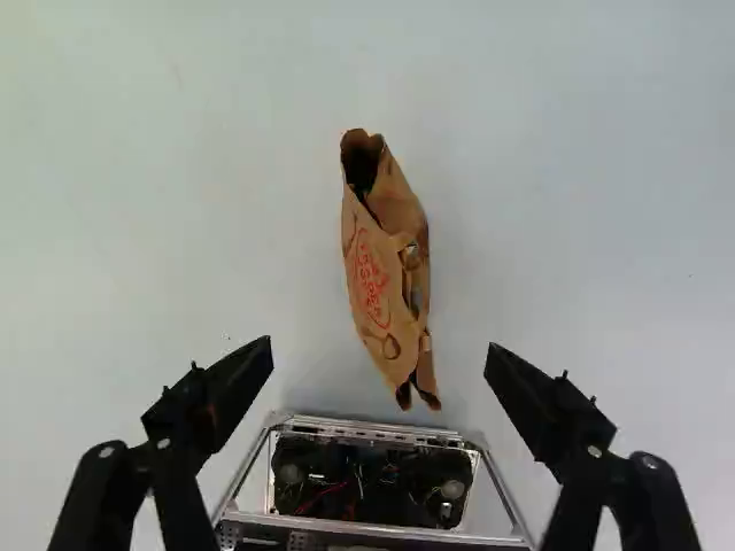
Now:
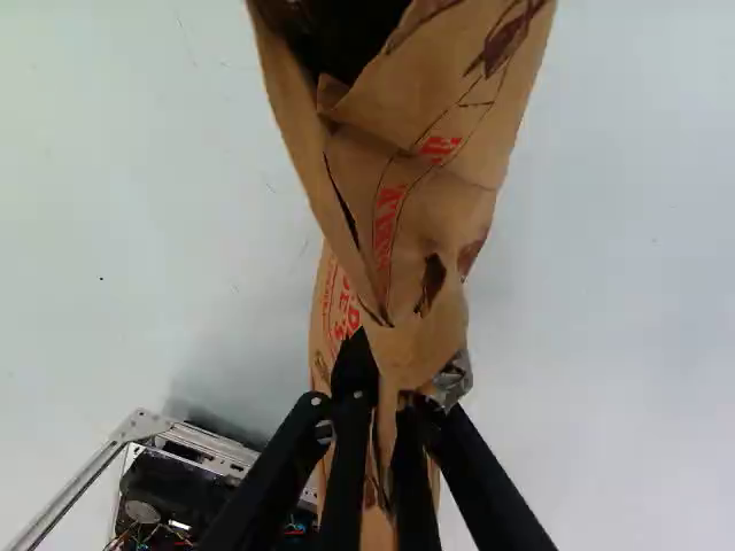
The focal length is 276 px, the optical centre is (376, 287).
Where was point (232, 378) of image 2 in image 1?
[319, 376]
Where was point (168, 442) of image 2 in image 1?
[293, 426]
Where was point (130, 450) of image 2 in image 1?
[272, 436]
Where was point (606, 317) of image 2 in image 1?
[535, 248]
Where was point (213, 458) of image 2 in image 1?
[323, 429]
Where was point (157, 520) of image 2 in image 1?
[301, 478]
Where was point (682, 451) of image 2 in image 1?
[666, 325]
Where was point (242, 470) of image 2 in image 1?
[344, 432]
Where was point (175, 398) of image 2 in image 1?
[287, 406]
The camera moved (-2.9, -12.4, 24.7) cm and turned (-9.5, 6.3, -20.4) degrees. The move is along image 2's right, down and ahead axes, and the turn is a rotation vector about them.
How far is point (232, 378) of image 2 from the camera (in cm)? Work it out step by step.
In image 1: (319, 376)
Lens distortion: small
With the camera's turn undone = (319, 376) rotated by (9.5, -6.3, 20.4) degrees = (270, 300)
Disparity in y = 300 − 378 = -78 px
Pixels from centre = 300 − 287 = 13 px
Depth = (focal length × move down − pixels from centre × move ahead) / disparity = (276 × (-12.4) − 13 × 24.7) / (-78) = (-3422.4 − 321.1) / (-78) = -3743.5 / (-78) = 48.0 cm
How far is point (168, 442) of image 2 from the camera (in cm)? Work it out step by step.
In image 1: (293, 426)
Lens distortion: small
With the camera's turn undone = (293, 426) rotated by (9.5, -6.3, 20.4) degrees = (229, 337)
Disparity in y = 337 − 442 = -105 px
Pixels from centre = 337 − 287 = 50 px
Depth = (focal length × move down − pixels from centre × move ahead) / disparity = (276 × (-12.4) − 50 × 24.7) / (-105) = (-3422.4 − 1235) / (-105) = -4657.4 / (-105) = 44.4 cm
